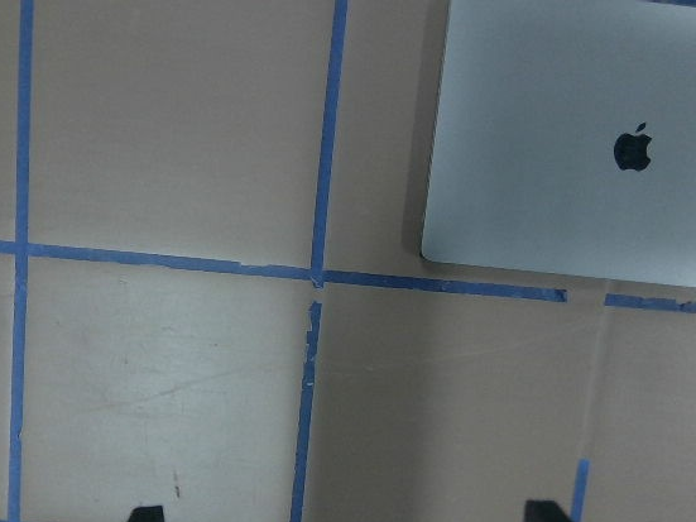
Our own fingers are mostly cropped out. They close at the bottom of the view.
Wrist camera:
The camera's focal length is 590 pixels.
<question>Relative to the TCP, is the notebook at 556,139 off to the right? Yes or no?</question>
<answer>yes</answer>
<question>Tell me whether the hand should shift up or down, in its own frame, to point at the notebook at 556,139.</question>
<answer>up</answer>
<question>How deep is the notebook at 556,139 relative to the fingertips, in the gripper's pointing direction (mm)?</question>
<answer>314 mm</answer>
